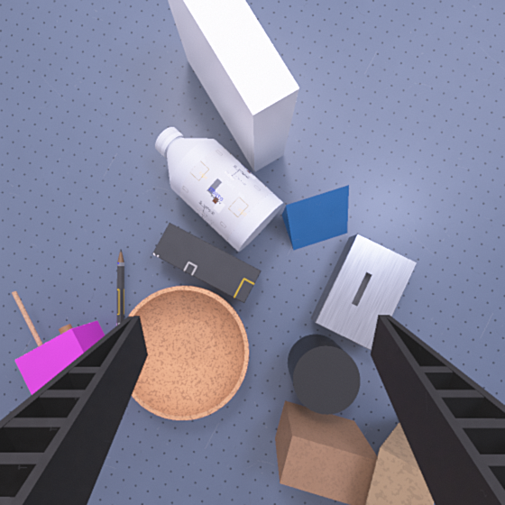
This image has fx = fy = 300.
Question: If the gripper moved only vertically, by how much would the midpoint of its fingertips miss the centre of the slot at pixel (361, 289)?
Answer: 108 millimetres

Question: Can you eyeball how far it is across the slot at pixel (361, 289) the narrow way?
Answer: 7 millimetres

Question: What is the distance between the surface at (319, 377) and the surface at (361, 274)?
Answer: 111 millimetres

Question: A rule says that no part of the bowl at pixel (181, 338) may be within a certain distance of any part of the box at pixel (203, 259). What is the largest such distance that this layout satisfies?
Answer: 5 millimetres

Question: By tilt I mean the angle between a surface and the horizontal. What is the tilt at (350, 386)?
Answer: 0°

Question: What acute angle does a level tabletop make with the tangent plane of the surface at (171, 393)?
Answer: 46°

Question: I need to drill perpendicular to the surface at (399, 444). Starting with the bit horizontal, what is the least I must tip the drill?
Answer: 0°

